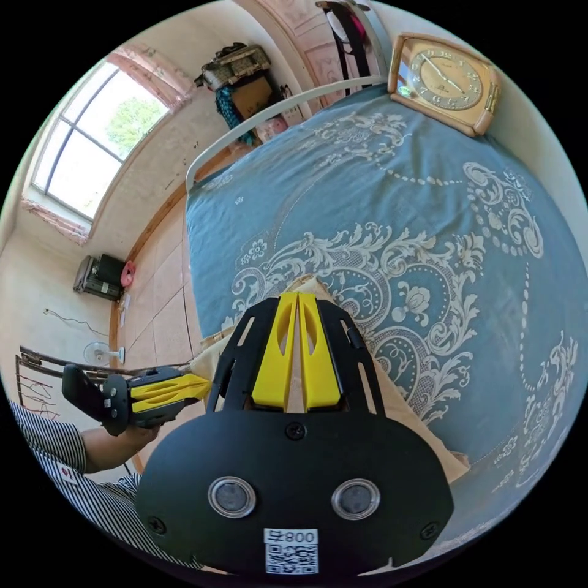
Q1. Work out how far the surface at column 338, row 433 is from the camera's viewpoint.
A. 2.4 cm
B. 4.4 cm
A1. B.

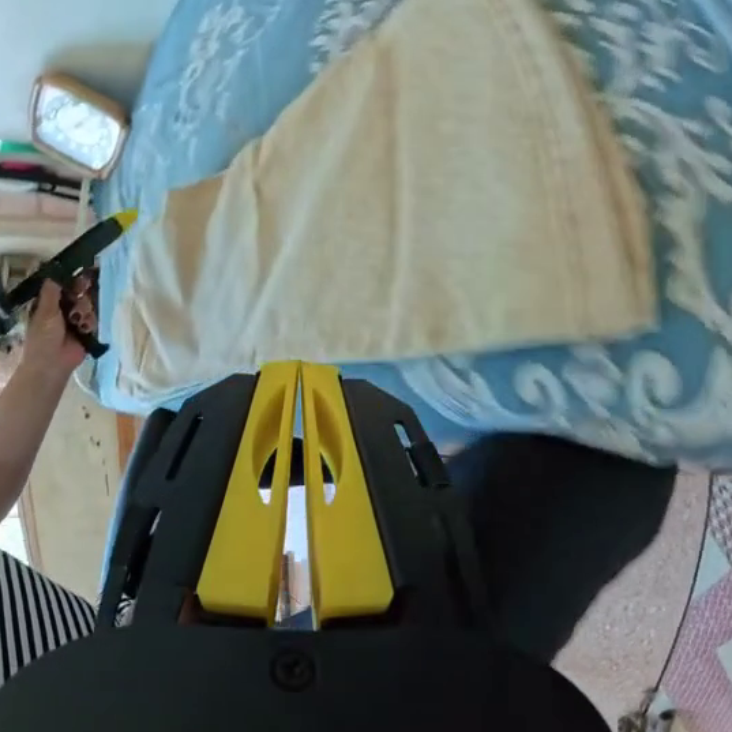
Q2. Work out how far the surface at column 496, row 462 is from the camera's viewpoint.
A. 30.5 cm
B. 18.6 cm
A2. B.

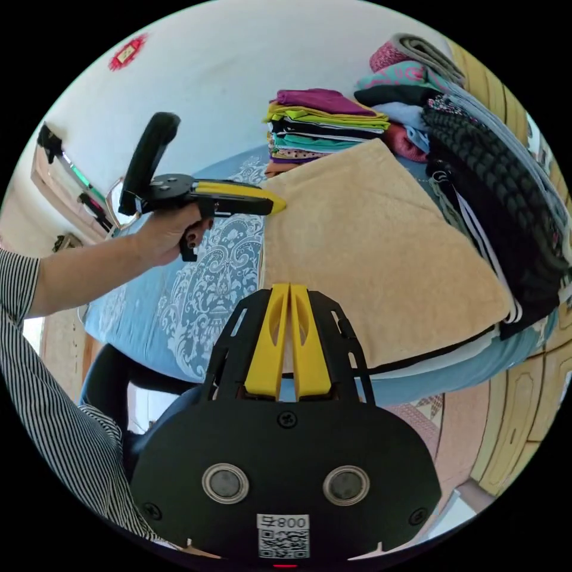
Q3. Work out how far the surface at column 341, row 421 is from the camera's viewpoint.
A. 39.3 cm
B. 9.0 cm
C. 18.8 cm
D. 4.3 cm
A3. D.

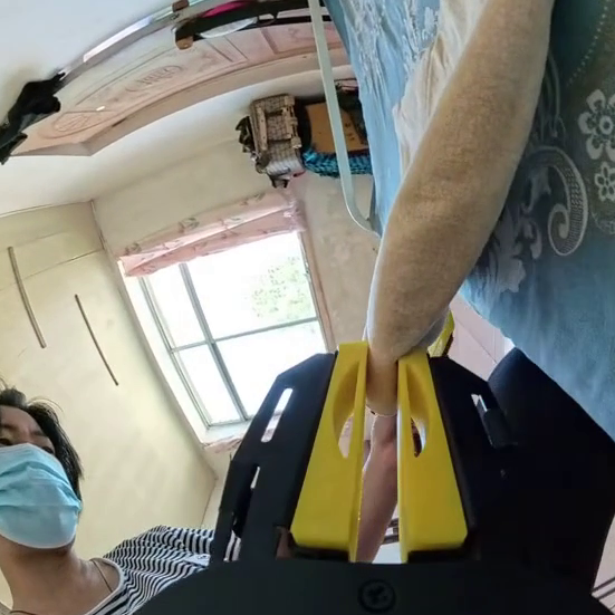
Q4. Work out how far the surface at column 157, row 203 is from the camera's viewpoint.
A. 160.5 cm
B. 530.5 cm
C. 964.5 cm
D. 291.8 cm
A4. D.

